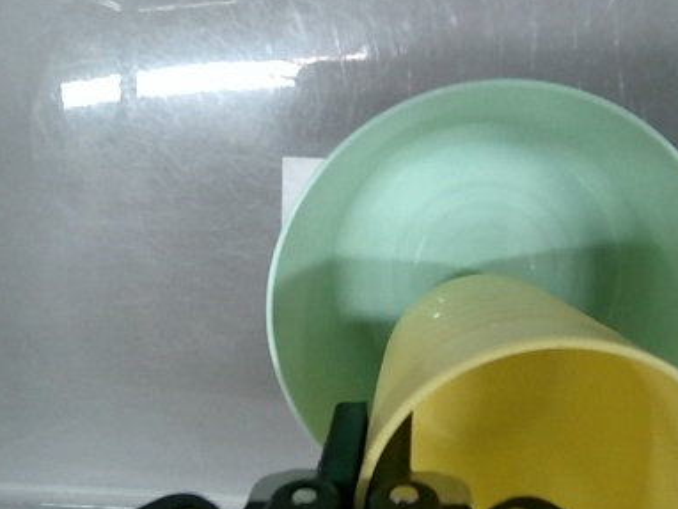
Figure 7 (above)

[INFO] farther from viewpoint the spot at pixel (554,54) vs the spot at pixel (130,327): the spot at pixel (130,327)
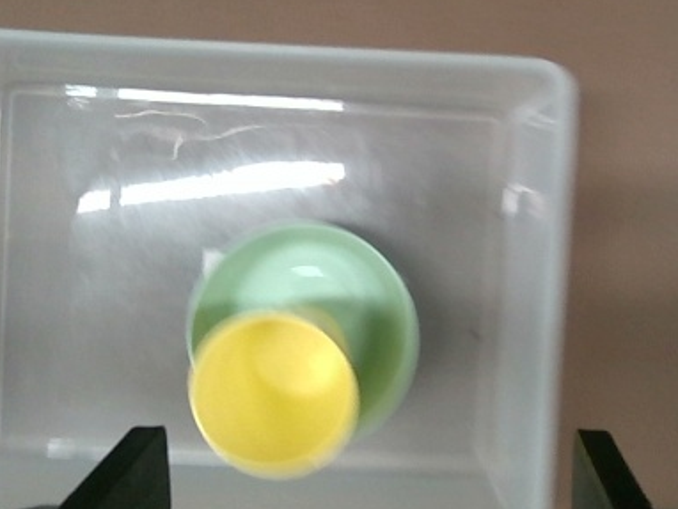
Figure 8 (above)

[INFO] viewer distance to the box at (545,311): 314 mm
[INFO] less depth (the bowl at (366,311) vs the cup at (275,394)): the cup
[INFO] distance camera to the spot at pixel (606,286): 399 mm
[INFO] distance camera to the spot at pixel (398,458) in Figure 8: 420 mm
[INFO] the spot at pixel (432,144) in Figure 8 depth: 399 mm
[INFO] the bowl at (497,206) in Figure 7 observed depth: 214 mm
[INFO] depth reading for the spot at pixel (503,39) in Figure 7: 202 mm
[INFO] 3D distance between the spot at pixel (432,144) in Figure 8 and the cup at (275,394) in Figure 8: 169 mm
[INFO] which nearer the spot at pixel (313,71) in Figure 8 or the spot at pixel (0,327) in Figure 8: the spot at pixel (313,71) in Figure 8
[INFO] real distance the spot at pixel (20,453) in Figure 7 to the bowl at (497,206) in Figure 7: 184 mm
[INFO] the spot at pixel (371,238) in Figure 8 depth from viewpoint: 408 mm
